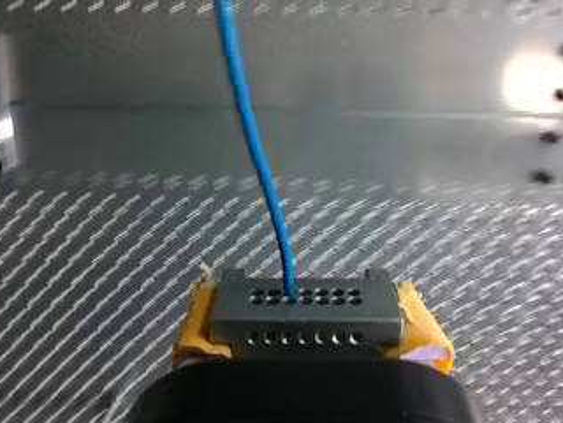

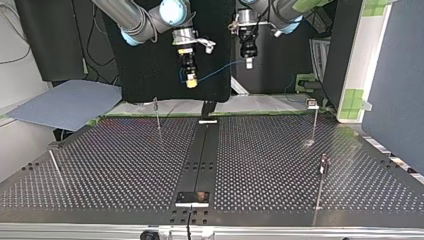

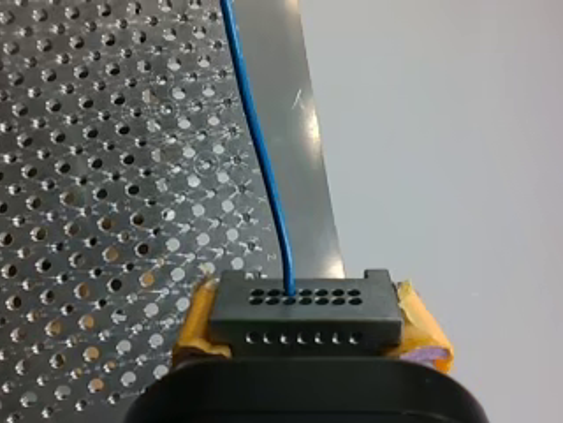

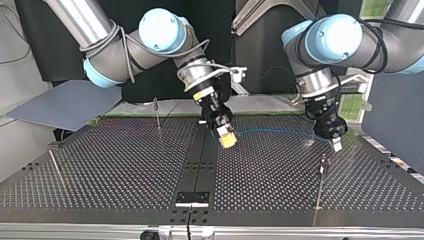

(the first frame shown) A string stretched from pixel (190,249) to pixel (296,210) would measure 9.4 centimetres.
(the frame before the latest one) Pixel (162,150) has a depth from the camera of 35.6 centimetres.
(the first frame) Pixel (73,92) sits 41.0 centimetres from the camera.
